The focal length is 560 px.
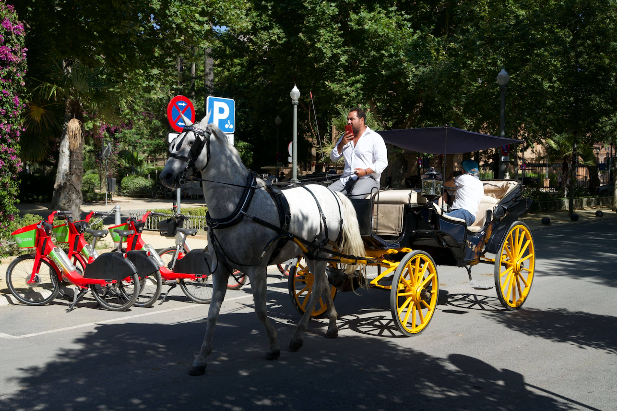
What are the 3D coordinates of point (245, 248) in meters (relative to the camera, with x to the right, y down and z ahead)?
(-0.61, 0.41, 5.49)

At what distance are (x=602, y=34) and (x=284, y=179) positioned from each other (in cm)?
1830

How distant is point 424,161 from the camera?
37088 mm

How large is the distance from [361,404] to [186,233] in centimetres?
492

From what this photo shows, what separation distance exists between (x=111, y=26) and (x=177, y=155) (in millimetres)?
10765

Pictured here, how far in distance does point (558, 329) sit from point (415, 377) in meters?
2.85

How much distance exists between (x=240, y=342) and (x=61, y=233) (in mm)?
4218

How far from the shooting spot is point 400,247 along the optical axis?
7.32 meters

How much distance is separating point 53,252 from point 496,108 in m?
17.8

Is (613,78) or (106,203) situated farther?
(106,203)

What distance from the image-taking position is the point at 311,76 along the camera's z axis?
24824 mm

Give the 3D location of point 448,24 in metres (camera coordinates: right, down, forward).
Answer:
(6.81, -8.77, 27.09)

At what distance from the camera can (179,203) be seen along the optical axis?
10859 millimetres

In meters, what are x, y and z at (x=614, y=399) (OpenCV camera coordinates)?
(2.64, 1.67, 4.92)

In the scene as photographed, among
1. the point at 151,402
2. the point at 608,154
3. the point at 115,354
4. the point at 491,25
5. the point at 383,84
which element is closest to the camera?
the point at 151,402

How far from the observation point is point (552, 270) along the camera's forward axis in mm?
11799

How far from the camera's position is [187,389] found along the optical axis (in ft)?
16.3

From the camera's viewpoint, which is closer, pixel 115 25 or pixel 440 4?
pixel 115 25

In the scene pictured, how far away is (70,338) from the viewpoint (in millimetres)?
6672

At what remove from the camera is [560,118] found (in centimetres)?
2321

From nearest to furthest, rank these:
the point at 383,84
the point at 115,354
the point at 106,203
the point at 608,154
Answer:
the point at 115,354, the point at 383,84, the point at 106,203, the point at 608,154

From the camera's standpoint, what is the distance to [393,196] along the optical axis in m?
7.40

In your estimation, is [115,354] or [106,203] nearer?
[115,354]
